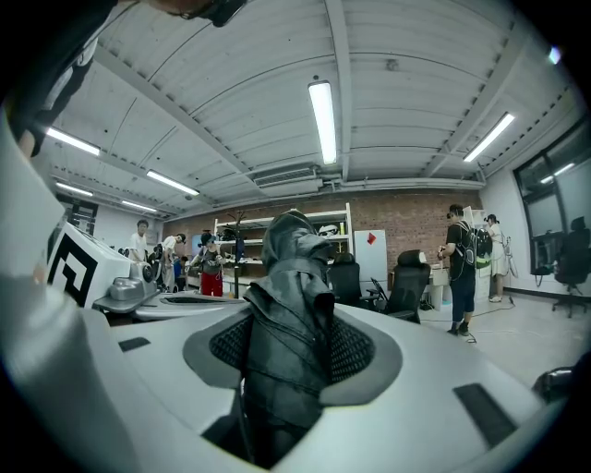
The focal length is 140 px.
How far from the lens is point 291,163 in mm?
2467

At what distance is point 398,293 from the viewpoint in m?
1.27

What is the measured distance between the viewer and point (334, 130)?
1.39 metres

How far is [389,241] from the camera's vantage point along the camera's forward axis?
102.02 inches

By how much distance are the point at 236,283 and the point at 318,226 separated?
1.94 m

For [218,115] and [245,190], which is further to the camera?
[245,190]

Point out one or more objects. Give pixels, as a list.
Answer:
- umbrella (288, 305)

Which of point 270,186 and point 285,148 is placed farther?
point 270,186

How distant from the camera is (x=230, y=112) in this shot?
135.9cm

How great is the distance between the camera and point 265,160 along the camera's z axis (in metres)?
2.45

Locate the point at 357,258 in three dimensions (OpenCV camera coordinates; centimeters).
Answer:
(101.8, 37.9, 217.1)

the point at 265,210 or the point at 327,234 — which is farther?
the point at 265,210

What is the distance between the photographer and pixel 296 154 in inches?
91.32

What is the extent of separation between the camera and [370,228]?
2.74 metres

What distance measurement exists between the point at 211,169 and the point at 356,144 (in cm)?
284.4

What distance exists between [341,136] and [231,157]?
6.107ft

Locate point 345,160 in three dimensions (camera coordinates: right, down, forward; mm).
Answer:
(866, -1297, 2180)

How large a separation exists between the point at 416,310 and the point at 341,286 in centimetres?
105.2
